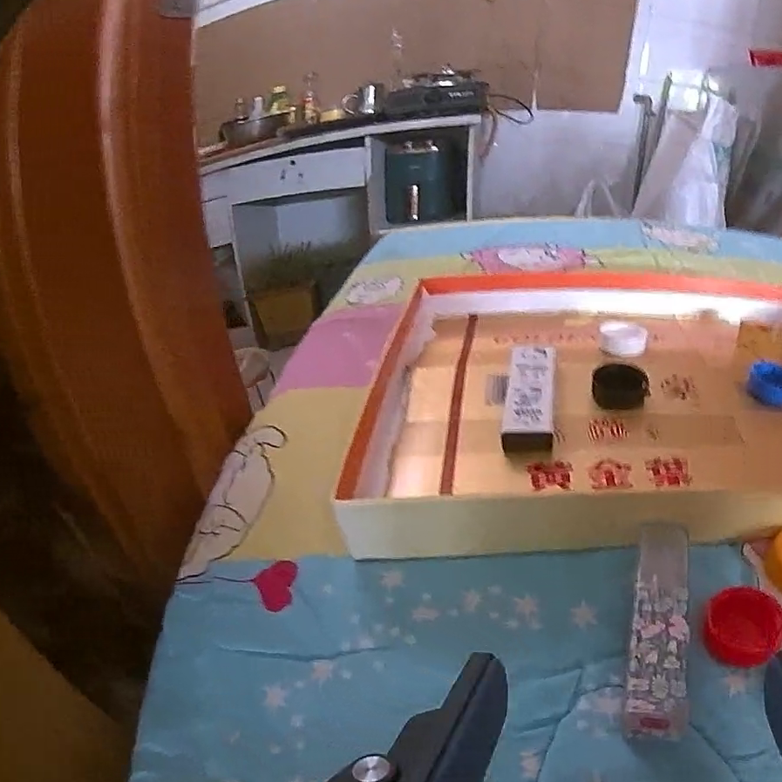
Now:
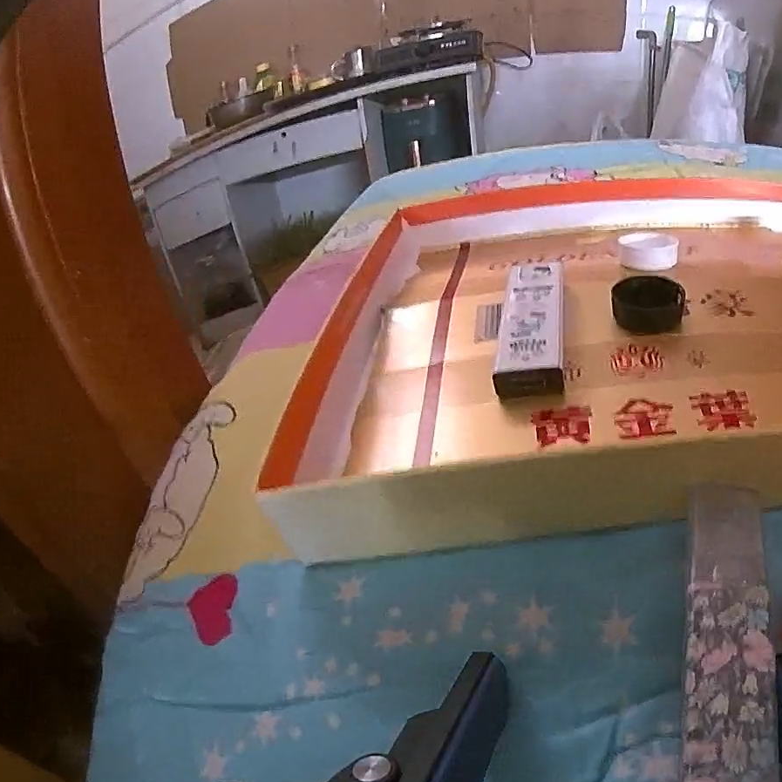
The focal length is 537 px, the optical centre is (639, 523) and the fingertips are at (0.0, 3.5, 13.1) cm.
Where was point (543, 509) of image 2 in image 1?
[535, 533]
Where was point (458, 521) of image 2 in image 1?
[473, 537]
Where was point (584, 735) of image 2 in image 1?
[558, 681]
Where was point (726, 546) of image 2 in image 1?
[663, 564]
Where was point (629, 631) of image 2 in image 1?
[592, 615]
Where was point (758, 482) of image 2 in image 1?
[689, 523]
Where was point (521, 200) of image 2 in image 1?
[523, 282]
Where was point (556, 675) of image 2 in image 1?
[541, 642]
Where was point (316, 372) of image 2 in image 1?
[368, 416]
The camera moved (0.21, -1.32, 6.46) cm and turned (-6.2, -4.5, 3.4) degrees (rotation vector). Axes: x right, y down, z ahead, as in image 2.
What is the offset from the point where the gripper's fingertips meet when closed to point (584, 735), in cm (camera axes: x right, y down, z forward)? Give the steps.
Same point in image 1: (558, 681)
Lens distortion: small
With the camera's turn undone = (558, 681) rotated by (6.2, 4.5, -3.4) degrees = (610, 622)
Parallax in y = 622 - 735 = -113 px
Pixels from centre = 622 - 523 = 99 px
Depth = (focal length * move down - pixels from centre * move ahead) / parallax = (537 * (-1.32) - 99 * 6.46) / (-113) = (-708.84 - 639.54) / (-113) = -1348.38 / (-113) = 11.9 cm
Right of the camera ~ -1.3 cm
Down from the camera ~ 5.0 cm
From the fingertips = (right, down, depth) - fingertips = (-1.3, 5.0, 11.9) - (0.0, 3.5, 13.1) = (-1.3, 1.5, -1.2) cm
Between the fingers? maybe
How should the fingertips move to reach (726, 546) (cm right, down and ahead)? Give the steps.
Same point in image 1: (663, 564)
Lens distortion: small
With the camera's turn undone = (663, 564) rotated by (6.2, 4.5, -3.4) degrees = (706, 503)
Parallax in y = 503 - 546 = -43 px
Pixels from centre = 503 - 523 = -20 px
Depth = (focal length * move down - pixels from centre * move ahead) / parallax = (537 * (-1.32) - (-20) * 6.46) / (-43) = (-708.84 - (-129.2)) / (-43) = -579.64 / (-43) = 13.5 cm
Right of the camera = (x - centre x) * depth / focal length = (726 - 639) * 13.5 / 537 = 2.2 cm
Down from the camera = (y - centre y) * depth / focal length = (546 - 523) * 13.5 / 537 = 0.6 cm
From the fingertips = (right, down, depth) - fingertips = (2.2, 0.6, 13.5) - (0.0, 3.5, 13.1) = (2.2, -2.9, 0.4) cm
Between the fingers? no
